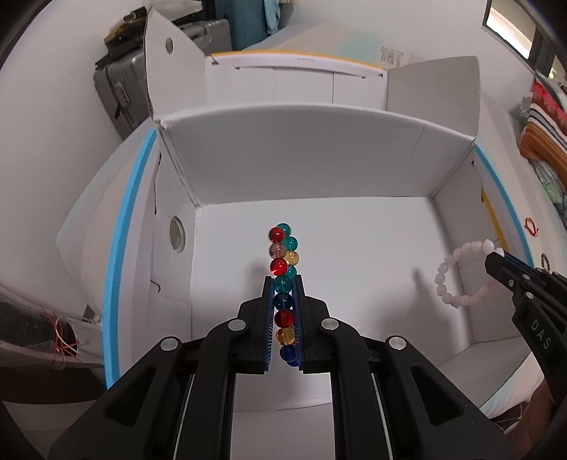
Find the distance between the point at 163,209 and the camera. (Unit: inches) 6.1 in
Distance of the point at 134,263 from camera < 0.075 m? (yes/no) no
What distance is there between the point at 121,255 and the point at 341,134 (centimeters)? 18.7 cm
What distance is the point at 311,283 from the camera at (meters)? 0.207 m
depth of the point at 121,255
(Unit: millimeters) 94 mm
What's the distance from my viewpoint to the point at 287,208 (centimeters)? 24.4 cm
